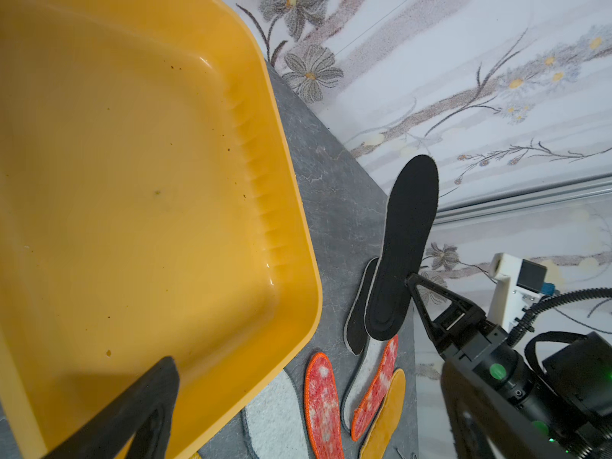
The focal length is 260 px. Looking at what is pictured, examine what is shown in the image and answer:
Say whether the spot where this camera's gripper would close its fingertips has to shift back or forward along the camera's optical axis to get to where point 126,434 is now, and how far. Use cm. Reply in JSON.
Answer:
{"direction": "back", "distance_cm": 2.6}

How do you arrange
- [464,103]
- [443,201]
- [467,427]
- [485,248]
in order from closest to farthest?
[467,427]
[464,103]
[485,248]
[443,201]

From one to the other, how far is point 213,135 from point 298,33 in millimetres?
232

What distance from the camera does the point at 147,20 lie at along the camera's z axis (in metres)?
0.245

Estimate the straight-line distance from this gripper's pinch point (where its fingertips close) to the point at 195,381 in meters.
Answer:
0.196

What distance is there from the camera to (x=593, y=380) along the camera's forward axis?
223 mm

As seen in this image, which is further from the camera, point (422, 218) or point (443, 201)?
point (443, 201)

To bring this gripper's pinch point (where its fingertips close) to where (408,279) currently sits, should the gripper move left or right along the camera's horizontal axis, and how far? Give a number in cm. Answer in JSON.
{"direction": "right", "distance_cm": 13.1}

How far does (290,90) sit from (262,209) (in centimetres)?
23.8

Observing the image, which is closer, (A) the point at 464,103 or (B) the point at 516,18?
(B) the point at 516,18

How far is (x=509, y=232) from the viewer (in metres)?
0.715

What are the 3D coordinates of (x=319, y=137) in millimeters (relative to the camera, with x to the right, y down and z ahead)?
(29, -167, 497)

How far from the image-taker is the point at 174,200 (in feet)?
0.850

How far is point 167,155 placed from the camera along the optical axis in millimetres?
260

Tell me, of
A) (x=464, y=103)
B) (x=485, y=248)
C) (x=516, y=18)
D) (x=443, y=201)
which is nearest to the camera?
(x=516, y=18)

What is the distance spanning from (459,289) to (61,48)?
0.904 m

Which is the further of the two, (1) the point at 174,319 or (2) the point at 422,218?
(2) the point at 422,218

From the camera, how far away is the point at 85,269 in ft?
0.659

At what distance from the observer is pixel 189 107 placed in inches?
11.20

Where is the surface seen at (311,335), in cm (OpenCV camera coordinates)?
(0.7, 11.1, 28.6)

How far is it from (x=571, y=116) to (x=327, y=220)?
534mm

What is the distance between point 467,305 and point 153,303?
0.325 metres

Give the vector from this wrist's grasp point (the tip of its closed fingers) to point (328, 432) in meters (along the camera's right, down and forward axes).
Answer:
(0.031, 0.231, 0.284)

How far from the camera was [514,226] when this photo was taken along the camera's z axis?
2.337 feet

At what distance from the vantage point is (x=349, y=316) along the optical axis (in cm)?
47.1

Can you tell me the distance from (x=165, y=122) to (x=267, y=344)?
0.792 ft

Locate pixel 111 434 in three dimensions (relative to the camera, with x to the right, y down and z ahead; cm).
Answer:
(-4.8, 4.7, 6.4)
